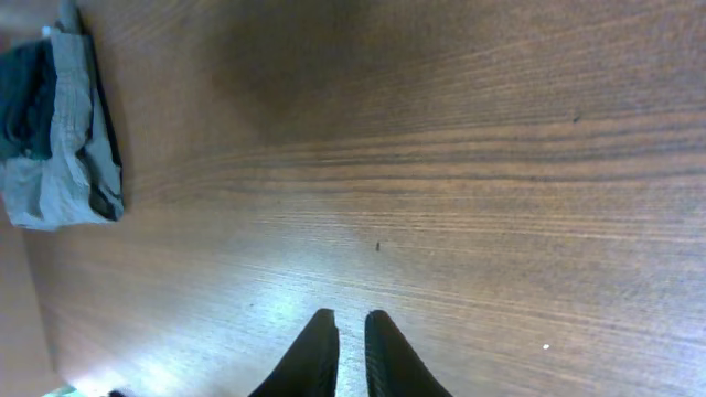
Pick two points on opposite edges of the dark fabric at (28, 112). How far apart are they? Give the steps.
Actual span ≈ 13.3 cm
Endpoints: (28, 44), (28, 157)
Span in pixels = 157 − 44 = 113 px
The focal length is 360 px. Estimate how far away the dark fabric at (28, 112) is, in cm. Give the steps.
Depth = focal length × actual span ÷ span in pixels = 360 × 13.3 ÷ 113 = 42.4 cm
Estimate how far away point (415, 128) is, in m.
0.213
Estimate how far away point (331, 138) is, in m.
0.251
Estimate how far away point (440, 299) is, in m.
0.220
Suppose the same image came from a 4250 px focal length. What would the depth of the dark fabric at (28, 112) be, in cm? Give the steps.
Depth = focal length × actual span ÷ span in pixels = 4250 × 13.3 ÷ 113 = 500.2 cm
